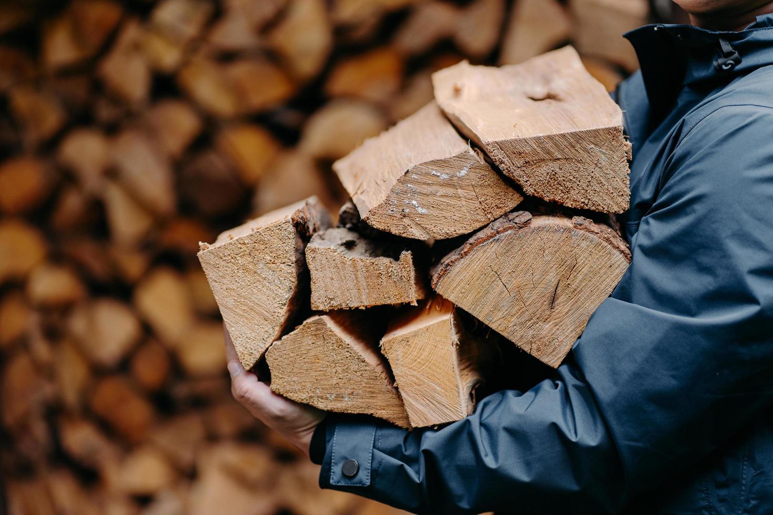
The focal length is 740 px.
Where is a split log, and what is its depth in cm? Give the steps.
Pixel: (543, 127)
Endpoints: (446, 69), (627, 182)
Apparent size = √((627 − 446)² + (182 − 69)²) = 213 px
Physical size ≈ 19.9 cm
Depth = focal length × physical size ÷ apparent size = 740 × 19.9 ÷ 213 = 69.1 cm
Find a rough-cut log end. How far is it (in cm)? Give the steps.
Pixel: (534, 278)
Endpoints: (434, 287), (627, 267)
Apparent size = √((627 − 434)² + (287 − 267)²) = 194 px
Physical size ≈ 18.1 cm
Depth = focal length × physical size ÷ apparent size = 740 × 18.1 ÷ 194 = 69.0 cm
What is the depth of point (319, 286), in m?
0.723
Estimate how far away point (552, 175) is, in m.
0.674
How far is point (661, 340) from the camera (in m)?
0.630
